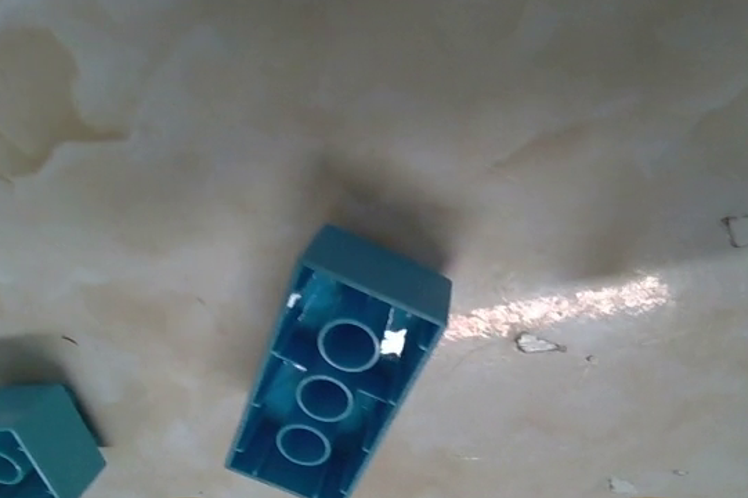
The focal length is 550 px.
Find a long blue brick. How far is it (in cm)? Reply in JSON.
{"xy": [338, 371], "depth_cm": 11.8}
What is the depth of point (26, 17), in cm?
10.9
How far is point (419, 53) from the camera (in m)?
0.104
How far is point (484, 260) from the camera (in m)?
0.124
